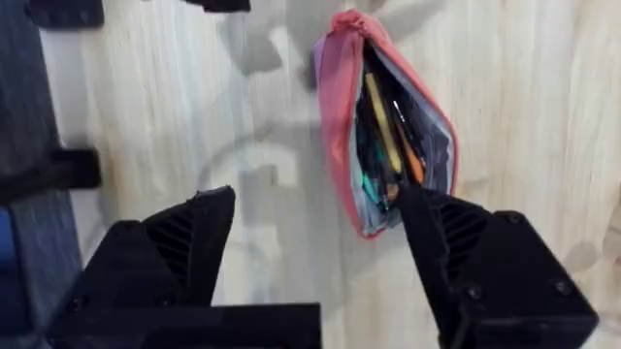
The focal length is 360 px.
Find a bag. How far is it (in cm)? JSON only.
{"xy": [384, 121], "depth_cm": 37.9}
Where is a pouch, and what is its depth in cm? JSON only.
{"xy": [356, 33], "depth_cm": 30.9}
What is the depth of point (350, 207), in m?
0.356
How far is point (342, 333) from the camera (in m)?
0.455
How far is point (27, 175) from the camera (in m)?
0.328
